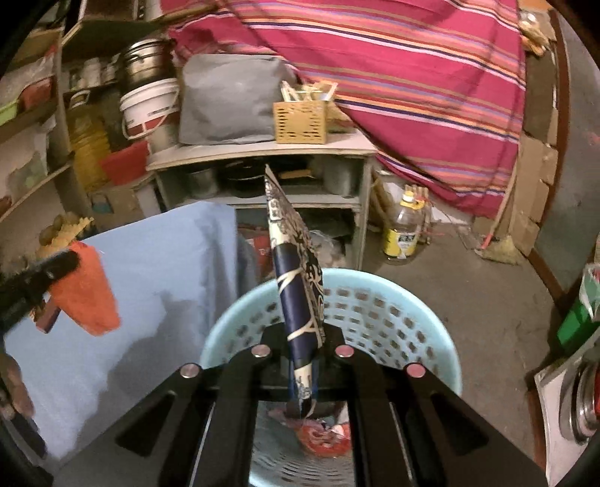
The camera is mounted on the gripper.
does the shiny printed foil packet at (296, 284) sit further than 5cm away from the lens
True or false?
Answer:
true
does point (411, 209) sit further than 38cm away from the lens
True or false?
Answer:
true
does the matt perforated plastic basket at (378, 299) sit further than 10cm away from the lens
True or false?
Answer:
true
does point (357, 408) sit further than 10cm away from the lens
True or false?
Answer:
false
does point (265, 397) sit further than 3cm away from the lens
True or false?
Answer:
true
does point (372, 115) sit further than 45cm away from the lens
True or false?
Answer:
true
